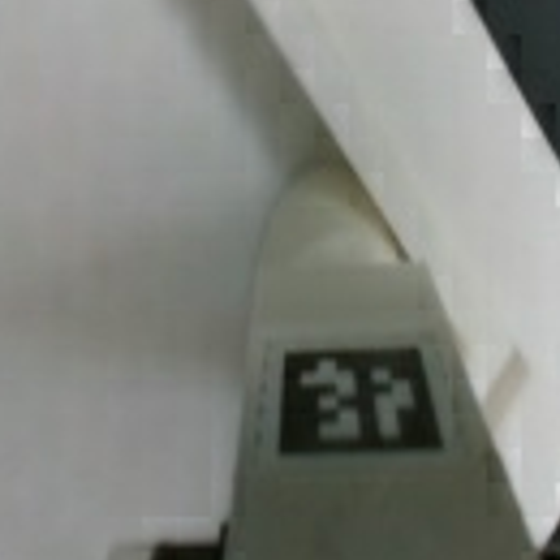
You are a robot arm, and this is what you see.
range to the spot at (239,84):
15.3 centimetres
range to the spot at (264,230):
15.8 centimetres
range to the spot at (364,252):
13.4 centimetres
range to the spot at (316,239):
13.6 centimetres
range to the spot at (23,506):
17.3 centimetres
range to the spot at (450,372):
8.9 centimetres
